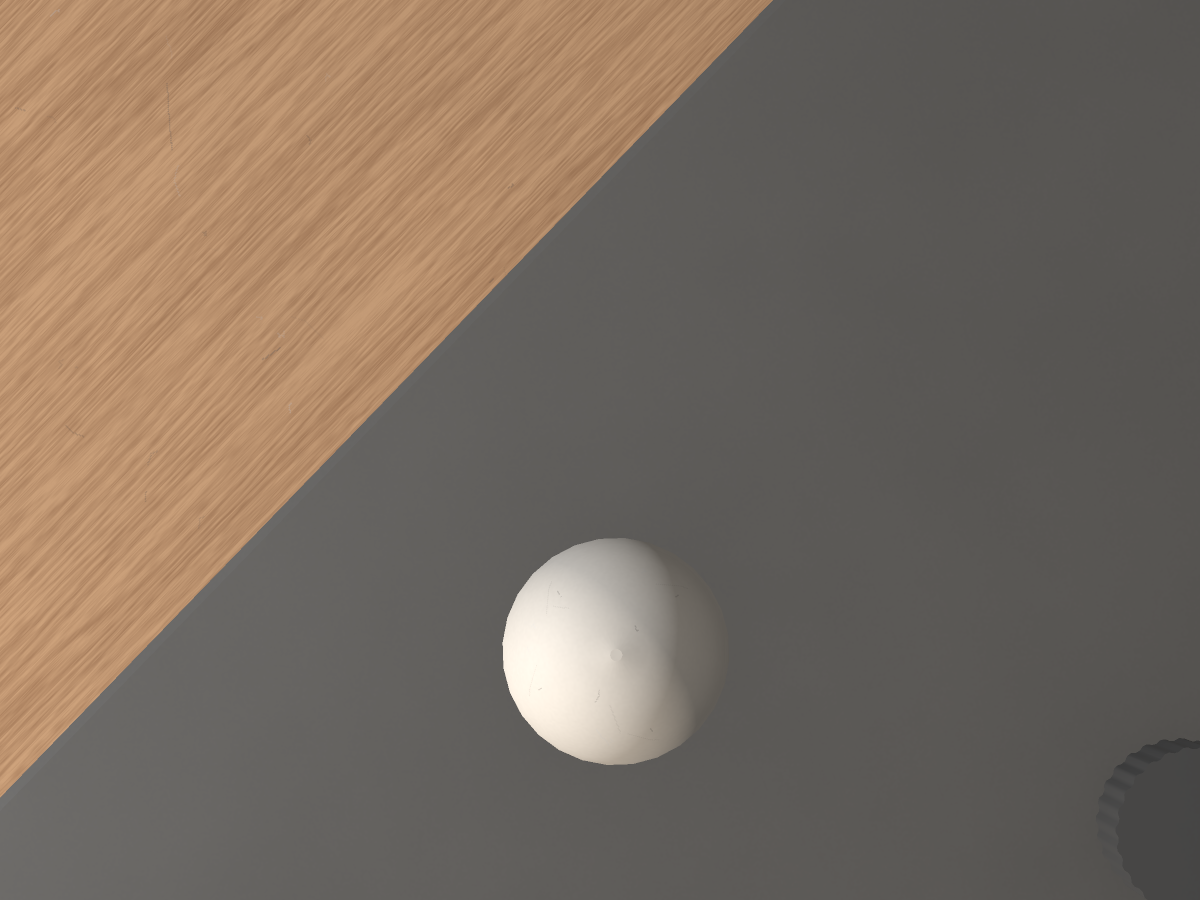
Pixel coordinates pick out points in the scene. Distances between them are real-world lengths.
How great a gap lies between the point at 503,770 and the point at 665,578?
6.0cm

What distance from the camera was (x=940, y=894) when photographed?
60.2 cm

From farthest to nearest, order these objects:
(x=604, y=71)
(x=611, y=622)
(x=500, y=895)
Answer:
(x=604, y=71), (x=500, y=895), (x=611, y=622)

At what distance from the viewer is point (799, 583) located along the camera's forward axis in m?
0.60

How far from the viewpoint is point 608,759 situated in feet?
1.88

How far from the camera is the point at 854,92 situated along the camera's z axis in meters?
0.61

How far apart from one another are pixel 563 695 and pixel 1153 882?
4.61 inches

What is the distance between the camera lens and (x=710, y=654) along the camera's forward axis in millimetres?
570

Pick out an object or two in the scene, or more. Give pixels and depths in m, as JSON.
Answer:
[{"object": "ball", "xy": [615, 651], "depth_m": 0.561}]

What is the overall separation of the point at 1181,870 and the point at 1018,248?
4.90 inches

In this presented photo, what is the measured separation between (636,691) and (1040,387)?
107mm

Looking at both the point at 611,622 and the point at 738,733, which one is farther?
the point at 738,733

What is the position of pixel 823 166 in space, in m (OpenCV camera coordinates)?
(0.044, -0.056, 0.606)

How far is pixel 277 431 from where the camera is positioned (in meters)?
1.39

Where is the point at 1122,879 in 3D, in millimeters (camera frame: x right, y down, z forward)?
(102, 84, 602)

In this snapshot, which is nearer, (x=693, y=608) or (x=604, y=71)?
(x=693, y=608)

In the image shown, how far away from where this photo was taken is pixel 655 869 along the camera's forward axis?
0.60 meters

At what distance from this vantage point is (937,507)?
0.60 metres
